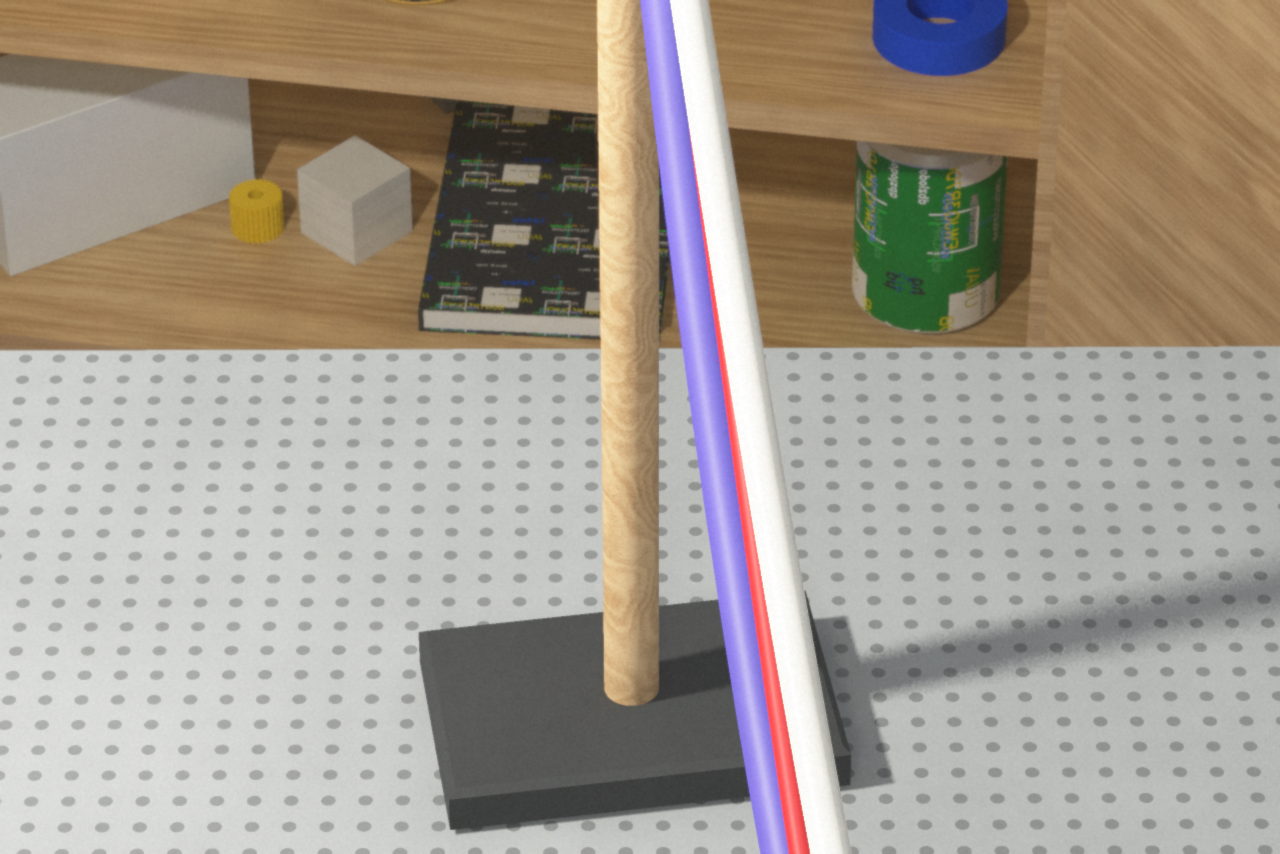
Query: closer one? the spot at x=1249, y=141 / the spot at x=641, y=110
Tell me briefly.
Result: The closer one is the spot at x=641, y=110.
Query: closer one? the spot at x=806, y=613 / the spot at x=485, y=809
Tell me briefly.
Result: The closer one is the spot at x=806, y=613.
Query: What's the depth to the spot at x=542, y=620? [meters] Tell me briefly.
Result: It's roughly 1.28 meters from the lens.
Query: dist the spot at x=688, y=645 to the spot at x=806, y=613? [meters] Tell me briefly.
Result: Roughly 0.31 meters in a straight line.
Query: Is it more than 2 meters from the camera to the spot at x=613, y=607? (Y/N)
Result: N
